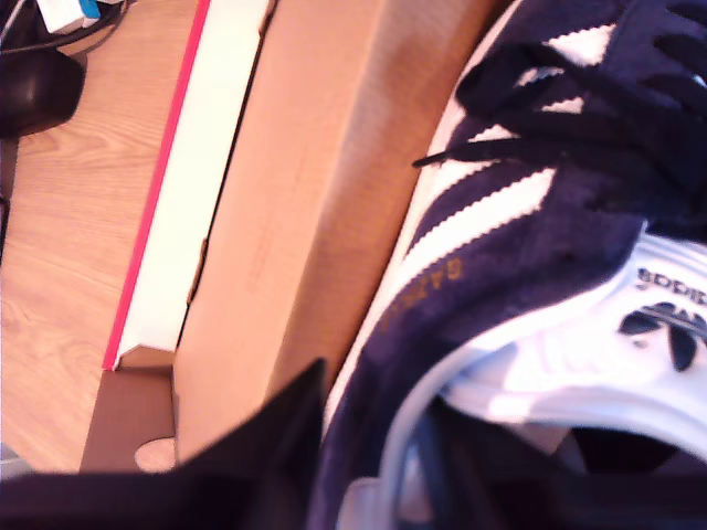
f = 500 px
> is the point at (162, 348) behind the point at (34, 38) depth-wise
Write 1 for yes and 0 for no.
0
> How far would I have to move to get from the point at (34, 38) to the point at (140, 27) in a straight line?
about 11.5 cm
> how far away is the point at (303, 393) from the camera in this shot
about 10.7 cm
> What is the distance between the point at (7, 127) and the point at (227, 144), measured point to point?
about 31.2 cm
> How much farther away does the point at (140, 27) sit than the point at (156, 425)?
about 16.0 cm
> From where the camera stands, is the point at (7, 127) or the point at (227, 144) closer?
the point at (227, 144)
